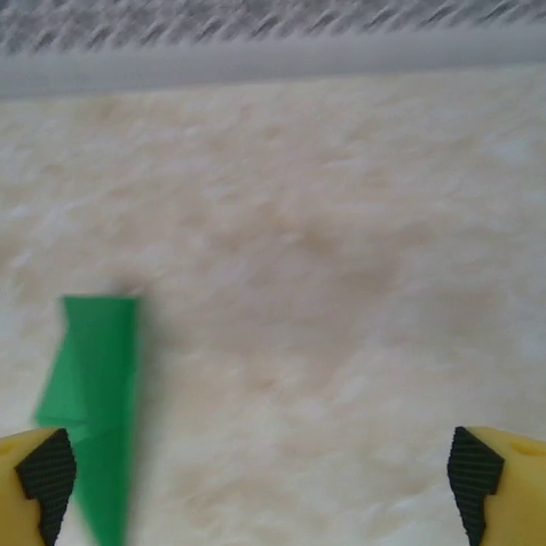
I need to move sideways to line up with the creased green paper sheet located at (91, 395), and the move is five inches left.
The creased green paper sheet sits twelve inches from the camera.
